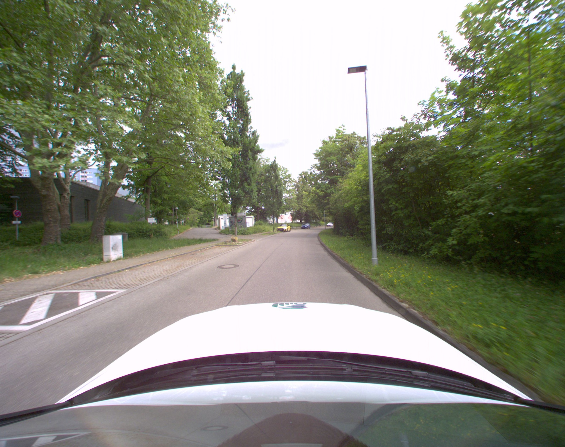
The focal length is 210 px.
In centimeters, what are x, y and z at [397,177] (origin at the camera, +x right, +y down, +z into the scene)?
(381, -150, 726)

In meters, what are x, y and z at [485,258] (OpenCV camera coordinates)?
(5.36, 0.95, 5.68)

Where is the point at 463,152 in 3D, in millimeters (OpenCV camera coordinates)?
(4441, -1724, 5311)

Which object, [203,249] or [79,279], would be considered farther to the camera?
[203,249]

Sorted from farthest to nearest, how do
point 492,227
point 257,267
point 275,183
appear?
point 275,183 → point 257,267 → point 492,227

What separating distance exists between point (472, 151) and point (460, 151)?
0.25 m

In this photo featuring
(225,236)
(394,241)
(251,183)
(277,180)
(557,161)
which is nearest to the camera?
(557,161)

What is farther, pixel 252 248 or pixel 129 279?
pixel 252 248

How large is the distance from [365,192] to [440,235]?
12.3ft

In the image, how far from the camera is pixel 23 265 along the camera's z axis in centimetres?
711

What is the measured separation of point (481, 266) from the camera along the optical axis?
5678 millimetres

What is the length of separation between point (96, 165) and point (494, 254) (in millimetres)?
12575

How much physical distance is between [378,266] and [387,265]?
0.23 m

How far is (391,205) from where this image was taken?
25.0 feet

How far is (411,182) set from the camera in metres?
6.82

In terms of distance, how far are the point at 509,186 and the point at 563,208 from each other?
805 mm

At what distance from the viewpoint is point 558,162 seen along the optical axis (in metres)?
3.18

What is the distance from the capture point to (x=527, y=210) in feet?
11.9

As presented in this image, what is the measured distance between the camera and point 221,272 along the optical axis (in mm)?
6879

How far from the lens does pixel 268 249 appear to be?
42.5 feet

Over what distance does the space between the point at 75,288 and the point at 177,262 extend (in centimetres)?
362

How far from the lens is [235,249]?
1320cm

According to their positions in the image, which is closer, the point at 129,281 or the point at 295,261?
the point at 129,281
